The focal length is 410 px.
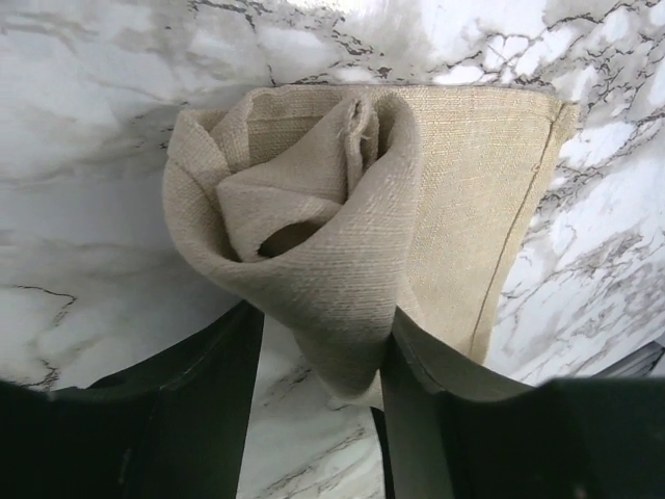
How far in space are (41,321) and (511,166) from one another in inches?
7.45

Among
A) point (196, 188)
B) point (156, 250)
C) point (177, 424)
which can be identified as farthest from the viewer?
point (156, 250)

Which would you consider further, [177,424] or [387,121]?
[387,121]

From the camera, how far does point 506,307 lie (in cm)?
26.8

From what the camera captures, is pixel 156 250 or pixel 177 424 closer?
pixel 177 424

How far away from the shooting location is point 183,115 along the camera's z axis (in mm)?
102

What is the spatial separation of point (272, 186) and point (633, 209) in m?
0.312

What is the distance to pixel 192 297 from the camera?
0.136 m

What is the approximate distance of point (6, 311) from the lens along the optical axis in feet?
0.354

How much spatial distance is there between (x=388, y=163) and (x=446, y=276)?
0.386ft

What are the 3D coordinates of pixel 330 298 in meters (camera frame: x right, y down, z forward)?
(-0.001, 0.010, 0.096)

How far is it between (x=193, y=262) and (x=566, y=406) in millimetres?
79

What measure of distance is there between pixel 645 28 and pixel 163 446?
0.261 metres

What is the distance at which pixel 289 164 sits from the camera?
0.108m

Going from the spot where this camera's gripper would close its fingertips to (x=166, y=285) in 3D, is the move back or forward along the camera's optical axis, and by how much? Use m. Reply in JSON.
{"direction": "back", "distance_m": 0.020}

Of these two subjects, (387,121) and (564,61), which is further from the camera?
(564,61)

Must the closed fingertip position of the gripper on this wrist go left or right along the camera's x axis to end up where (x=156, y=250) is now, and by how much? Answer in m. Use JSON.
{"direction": "left", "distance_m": 0.047}

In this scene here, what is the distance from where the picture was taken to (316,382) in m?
0.198

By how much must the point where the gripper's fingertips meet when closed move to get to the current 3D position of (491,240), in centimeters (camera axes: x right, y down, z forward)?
(8.7, -2.6, 5.9)

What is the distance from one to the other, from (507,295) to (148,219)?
0.727ft

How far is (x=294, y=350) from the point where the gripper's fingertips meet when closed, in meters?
0.039

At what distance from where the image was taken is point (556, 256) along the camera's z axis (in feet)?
0.886

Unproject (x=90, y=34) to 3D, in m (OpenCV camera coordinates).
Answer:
(-0.054, -0.048, 0.089)

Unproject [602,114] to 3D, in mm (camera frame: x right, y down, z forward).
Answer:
(141, -74, 213)

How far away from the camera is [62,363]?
0.124 metres

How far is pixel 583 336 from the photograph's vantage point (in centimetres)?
39.4

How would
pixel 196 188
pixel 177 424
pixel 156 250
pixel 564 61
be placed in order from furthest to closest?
1. pixel 564 61
2. pixel 156 250
3. pixel 196 188
4. pixel 177 424
